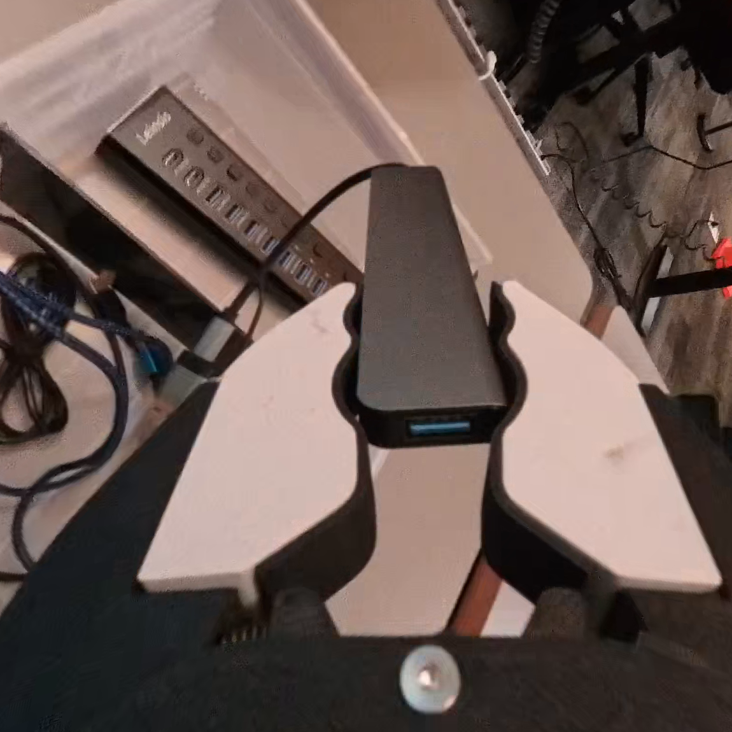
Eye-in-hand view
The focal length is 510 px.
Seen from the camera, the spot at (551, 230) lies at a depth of 543 millimetres.
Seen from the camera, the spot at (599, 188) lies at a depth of 1986 millimetres.
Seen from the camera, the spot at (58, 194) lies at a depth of 220 millimetres.
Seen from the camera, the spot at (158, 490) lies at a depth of 79 millimetres.
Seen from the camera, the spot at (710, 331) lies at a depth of 2663 millimetres.
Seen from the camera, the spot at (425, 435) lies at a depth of 99 millimetres.
